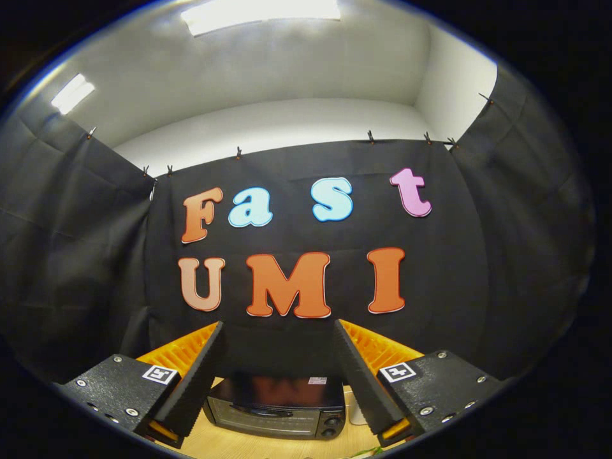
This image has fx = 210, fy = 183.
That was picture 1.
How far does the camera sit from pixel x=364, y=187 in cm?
About 90.1 cm
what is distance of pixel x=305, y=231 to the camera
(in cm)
About 85.1 cm
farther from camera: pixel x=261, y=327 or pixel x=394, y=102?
Pixel x=394, y=102
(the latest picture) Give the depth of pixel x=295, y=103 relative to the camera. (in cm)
About 202.9 cm
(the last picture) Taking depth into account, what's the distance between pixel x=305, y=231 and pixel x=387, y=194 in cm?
About 41.1 cm
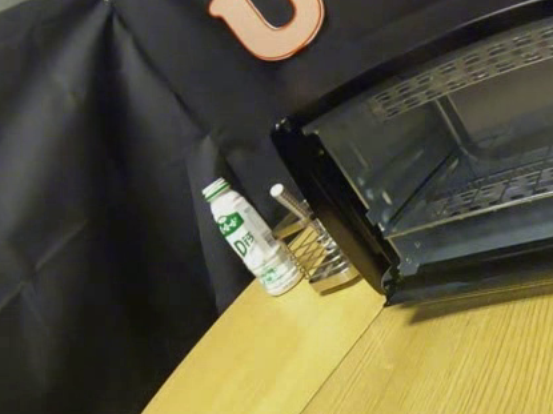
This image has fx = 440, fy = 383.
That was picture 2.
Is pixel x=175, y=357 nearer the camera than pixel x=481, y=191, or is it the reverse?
Pixel x=481, y=191
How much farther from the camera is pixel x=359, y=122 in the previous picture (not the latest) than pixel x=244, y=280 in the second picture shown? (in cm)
85.2 cm
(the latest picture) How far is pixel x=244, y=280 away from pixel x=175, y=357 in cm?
About 26.1 cm
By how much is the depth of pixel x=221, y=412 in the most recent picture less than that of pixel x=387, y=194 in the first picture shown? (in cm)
49.1 cm
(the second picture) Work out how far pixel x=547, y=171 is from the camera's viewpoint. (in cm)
About 27.9 cm
